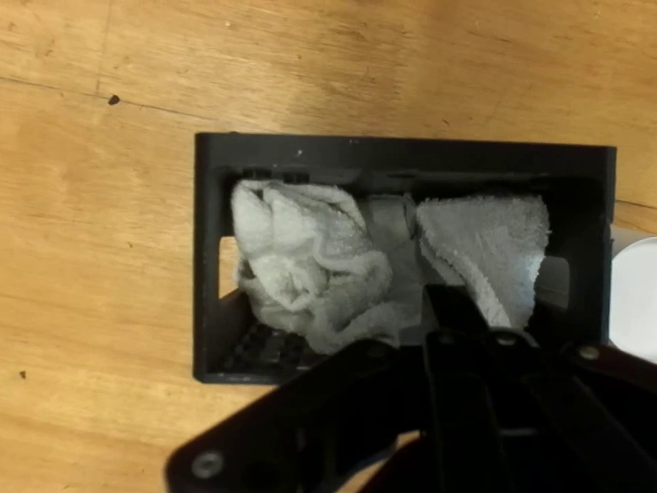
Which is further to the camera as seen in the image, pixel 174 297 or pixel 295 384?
pixel 174 297

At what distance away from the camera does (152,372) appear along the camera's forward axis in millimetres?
294

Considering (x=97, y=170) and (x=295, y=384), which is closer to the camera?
(x=295, y=384)

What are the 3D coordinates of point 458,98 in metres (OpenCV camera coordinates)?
(0.076, -0.085, 0.287)

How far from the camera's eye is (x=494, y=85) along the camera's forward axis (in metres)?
0.287

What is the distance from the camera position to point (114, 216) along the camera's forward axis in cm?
29.2

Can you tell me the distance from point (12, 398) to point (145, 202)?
135 mm

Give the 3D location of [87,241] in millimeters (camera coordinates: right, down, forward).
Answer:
(-136, -3, 293)

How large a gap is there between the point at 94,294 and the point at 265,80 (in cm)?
15.6

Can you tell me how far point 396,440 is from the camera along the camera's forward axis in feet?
0.403

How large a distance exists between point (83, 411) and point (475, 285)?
0.241 meters

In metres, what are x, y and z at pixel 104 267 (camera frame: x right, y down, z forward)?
(-0.127, 0.012, 0.293)

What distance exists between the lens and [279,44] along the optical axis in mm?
288

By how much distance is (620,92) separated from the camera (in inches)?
11.25

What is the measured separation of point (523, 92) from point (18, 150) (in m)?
0.289

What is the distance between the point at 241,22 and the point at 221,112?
5.2 centimetres

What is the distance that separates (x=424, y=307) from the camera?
16.0 centimetres

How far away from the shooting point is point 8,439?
0.972ft

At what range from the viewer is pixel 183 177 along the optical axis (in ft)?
0.954

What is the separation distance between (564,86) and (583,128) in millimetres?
27
